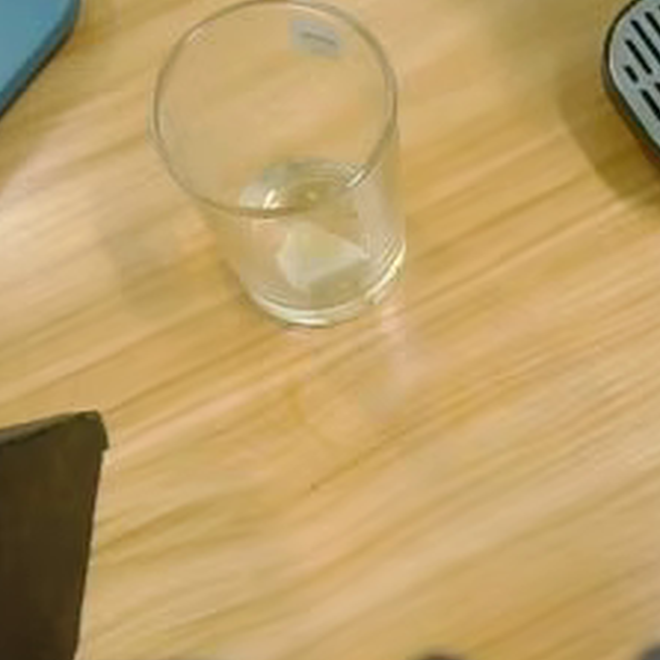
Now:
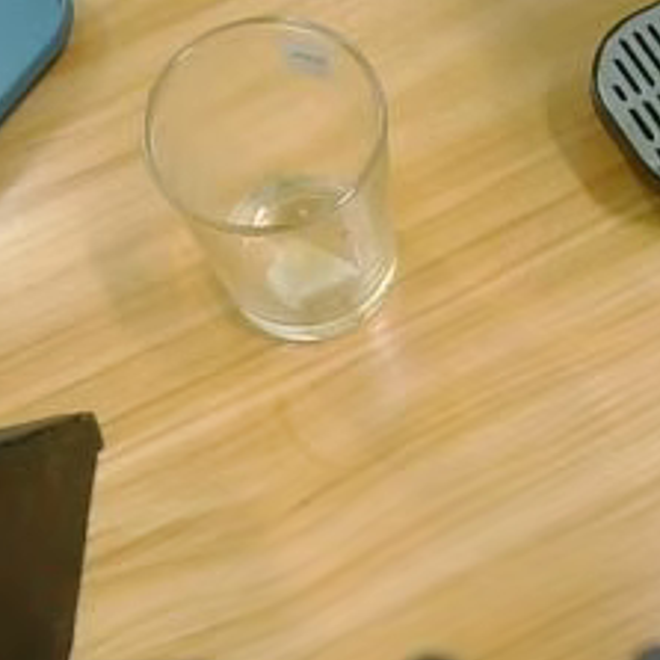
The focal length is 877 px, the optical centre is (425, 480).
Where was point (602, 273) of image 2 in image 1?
[612, 256]
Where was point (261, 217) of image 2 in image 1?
[271, 200]
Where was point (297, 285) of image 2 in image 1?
[306, 269]
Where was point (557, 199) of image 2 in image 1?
[568, 182]
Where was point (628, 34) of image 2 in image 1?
[640, 14]
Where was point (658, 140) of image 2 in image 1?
out of view
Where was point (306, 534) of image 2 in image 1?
[316, 517]
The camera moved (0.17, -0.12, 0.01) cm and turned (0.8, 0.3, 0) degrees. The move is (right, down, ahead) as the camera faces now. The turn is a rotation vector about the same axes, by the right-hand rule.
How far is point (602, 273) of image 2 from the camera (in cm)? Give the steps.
Match in image 1: (612, 256)
Lens distortion: small
Corrected for the turn = (612, 256) rotated by (-0.8, -0.3, 0) degrees = (607, 269)
Shift in x = 607 − 602 = 5 px, too small to triangulate
Estimated depth ≈ 32.9 cm
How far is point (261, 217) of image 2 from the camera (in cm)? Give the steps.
Match in image 1: (271, 200)
Lens distortion: small
Corrected for the turn = (271, 200) rotated by (-0.8, -0.3, 0) degrees = (267, 213)
Shift in x = 267 − 261 = 6 px, too small to triangulate
Estimated depth ≈ 34.0 cm
